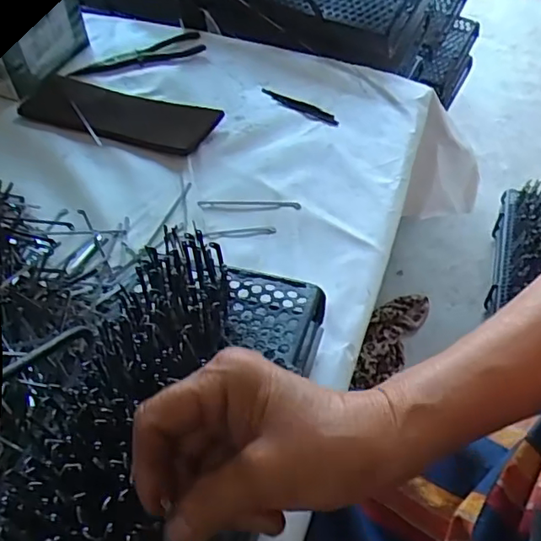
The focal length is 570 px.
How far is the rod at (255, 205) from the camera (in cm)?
62.0
